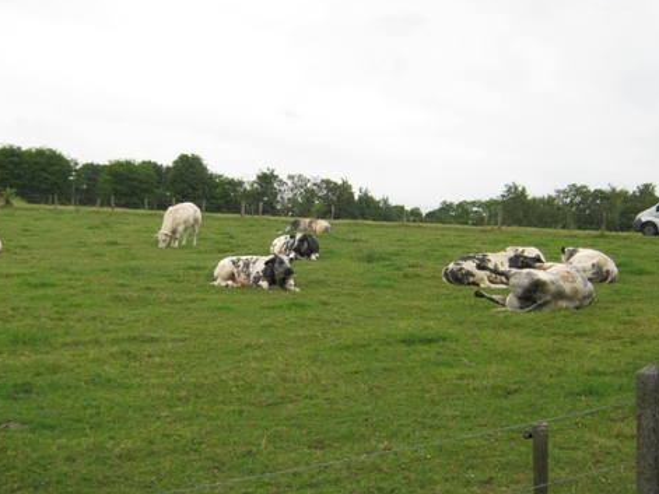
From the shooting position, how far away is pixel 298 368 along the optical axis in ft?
27.5

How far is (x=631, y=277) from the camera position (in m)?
16.9

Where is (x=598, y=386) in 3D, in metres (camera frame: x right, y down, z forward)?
(3.04, 1.59, 7.79)

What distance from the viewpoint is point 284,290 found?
1430cm

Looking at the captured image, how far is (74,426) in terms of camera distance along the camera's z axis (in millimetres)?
6504

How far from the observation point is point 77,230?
1056 inches

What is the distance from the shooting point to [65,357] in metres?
8.63

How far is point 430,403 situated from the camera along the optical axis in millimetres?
7326

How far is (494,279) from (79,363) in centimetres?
960

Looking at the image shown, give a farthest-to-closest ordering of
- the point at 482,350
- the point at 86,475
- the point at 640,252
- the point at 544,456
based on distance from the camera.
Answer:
the point at 640,252
the point at 482,350
the point at 86,475
the point at 544,456

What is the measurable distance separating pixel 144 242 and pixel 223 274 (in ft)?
30.2

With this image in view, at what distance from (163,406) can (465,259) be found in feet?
32.1

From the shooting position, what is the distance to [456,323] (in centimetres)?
1113

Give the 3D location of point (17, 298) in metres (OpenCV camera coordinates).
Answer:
(-5.73, 0.95, 12.19)

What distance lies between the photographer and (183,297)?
12992 mm

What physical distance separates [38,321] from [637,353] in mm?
8795

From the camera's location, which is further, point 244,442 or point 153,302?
point 153,302

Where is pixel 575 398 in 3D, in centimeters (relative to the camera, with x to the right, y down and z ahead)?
(270, 166, 753)

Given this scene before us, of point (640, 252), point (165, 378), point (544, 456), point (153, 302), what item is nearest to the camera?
point (544, 456)

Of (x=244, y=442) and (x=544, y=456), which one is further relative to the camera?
(x=244, y=442)

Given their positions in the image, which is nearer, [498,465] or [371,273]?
[498,465]

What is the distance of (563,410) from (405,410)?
1649 millimetres

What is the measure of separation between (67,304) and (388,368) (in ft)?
20.9
